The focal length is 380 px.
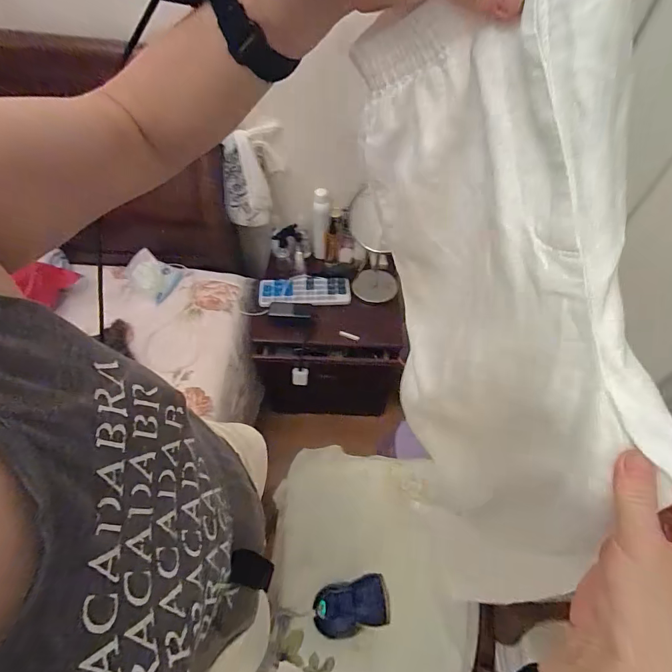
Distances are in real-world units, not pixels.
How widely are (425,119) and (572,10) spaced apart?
10.8 cm

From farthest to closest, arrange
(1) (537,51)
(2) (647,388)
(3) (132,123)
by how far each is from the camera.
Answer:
(3) (132,123)
(2) (647,388)
(1) (537,51)

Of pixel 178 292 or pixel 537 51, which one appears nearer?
pixel 537 51

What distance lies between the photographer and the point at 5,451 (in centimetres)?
18.3

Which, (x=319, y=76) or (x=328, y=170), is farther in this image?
(x=328, y=170)

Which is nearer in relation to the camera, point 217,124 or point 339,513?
point 217,124

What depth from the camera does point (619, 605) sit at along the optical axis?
210mm

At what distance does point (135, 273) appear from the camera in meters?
1.204

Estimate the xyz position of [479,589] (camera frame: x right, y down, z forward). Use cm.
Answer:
(26.8, 47.3, 71.7)

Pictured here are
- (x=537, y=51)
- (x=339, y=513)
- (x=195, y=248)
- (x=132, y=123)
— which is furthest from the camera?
(x=195, y=248)

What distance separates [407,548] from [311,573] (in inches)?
8.12

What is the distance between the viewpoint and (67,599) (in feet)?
0.638

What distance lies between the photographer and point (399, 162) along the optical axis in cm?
31.0

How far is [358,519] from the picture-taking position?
2.850 feet

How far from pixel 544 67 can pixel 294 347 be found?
1.023m

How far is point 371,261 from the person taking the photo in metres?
1.342

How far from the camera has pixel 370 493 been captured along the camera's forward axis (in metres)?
0.908

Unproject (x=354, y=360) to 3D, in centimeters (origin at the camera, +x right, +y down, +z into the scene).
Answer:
(5.6, 7.4, 117.7)

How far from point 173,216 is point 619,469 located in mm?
1249

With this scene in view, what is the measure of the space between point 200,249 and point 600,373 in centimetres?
121.6

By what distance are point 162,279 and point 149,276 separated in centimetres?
3.7

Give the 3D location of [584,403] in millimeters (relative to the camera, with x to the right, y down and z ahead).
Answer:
(168, 45, 260)

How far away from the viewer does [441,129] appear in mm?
280
